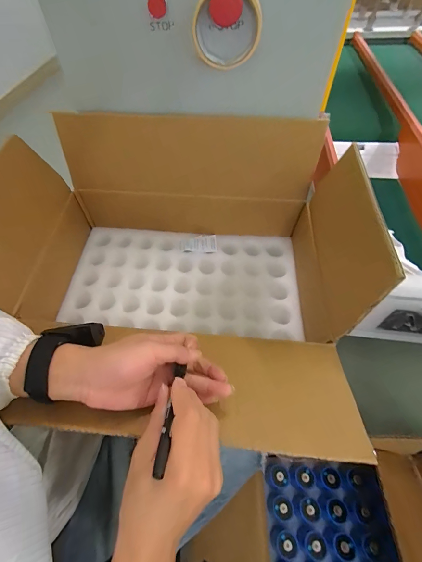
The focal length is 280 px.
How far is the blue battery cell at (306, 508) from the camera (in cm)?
54.4
